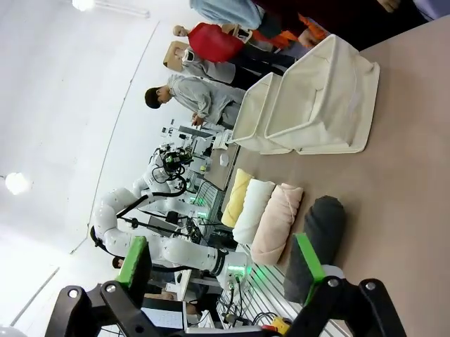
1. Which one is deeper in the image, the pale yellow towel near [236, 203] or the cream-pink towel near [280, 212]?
pale yellow towel
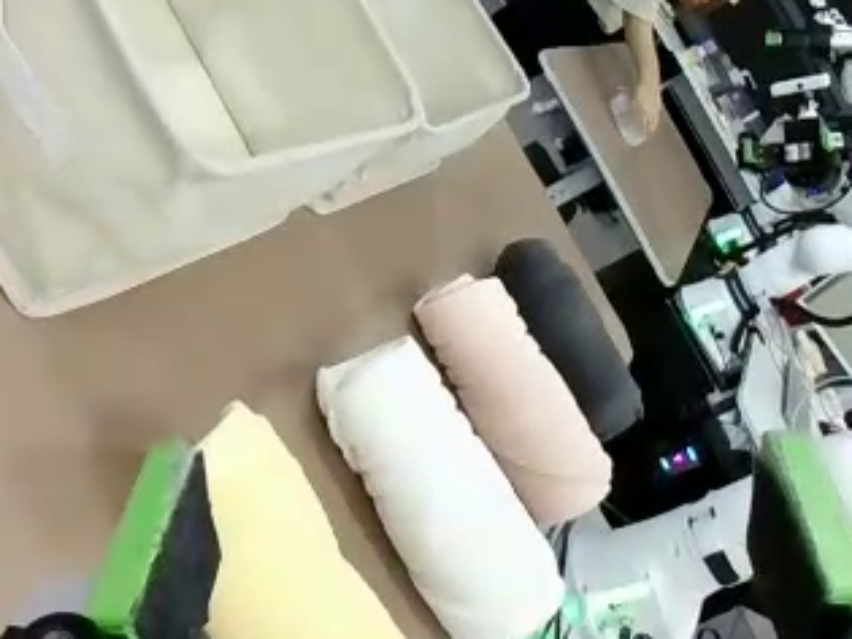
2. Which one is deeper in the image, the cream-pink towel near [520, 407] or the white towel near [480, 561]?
cream-pink towel
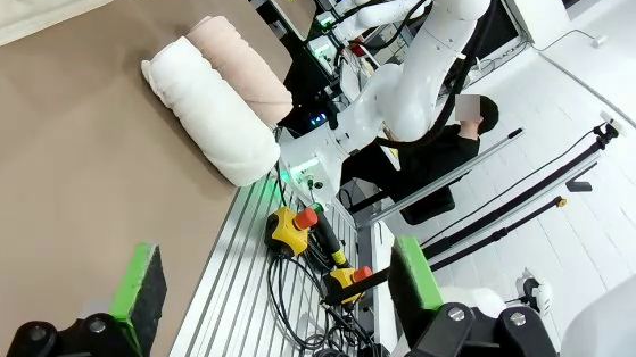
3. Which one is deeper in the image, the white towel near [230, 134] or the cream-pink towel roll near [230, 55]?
cream-pink towel roll
